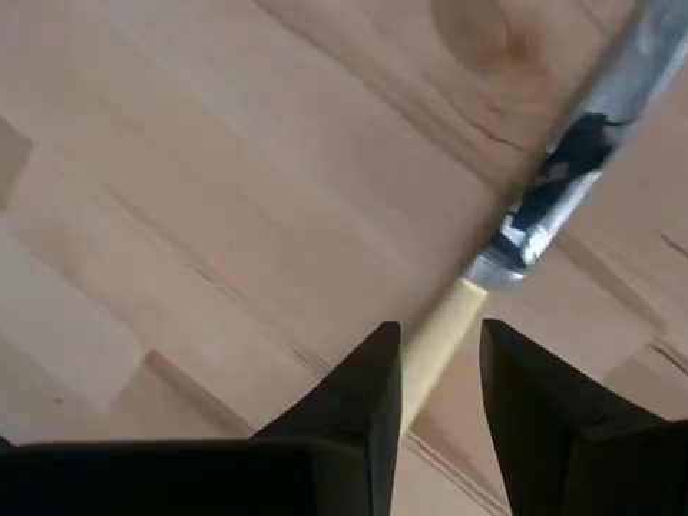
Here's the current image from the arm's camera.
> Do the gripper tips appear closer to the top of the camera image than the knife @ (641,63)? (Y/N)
N
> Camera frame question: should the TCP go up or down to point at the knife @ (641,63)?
up
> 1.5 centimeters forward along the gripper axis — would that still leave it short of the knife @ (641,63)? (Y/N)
Y
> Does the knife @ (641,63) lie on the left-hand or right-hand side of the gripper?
right
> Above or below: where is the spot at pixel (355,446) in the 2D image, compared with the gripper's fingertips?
below
